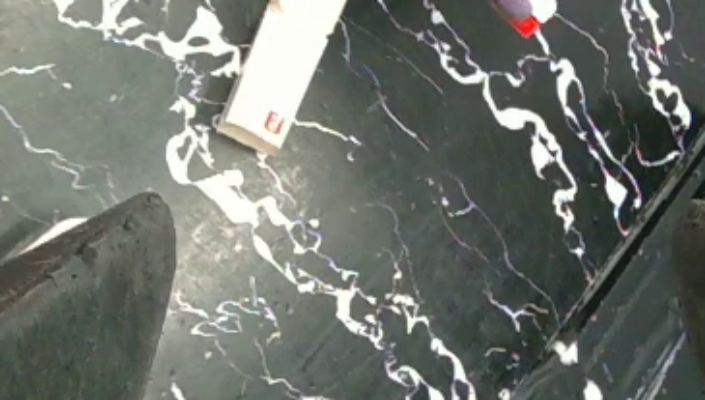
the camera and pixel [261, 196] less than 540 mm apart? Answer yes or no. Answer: Yes
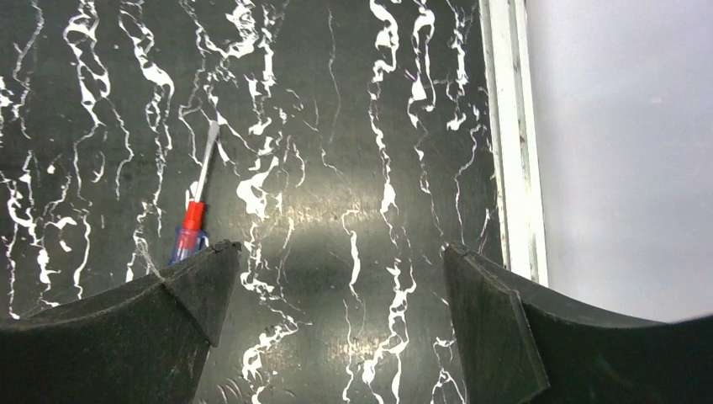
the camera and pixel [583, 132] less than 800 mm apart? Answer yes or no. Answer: Yes
